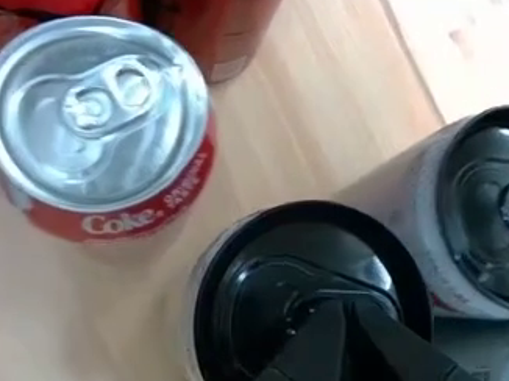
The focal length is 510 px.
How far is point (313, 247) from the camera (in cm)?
10.7
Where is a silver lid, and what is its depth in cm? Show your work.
Pixel: (92, 88)
Edges: (94, 16), (94, 210)
Size in the image = 210 - 16 = 194 px
Actual size ≈ 4.8 cm
Distance = focal length × actual size / size in the image = 510 × 4.8 / 194 = 12.6 cm
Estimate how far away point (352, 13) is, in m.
0.334
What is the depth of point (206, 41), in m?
0.225
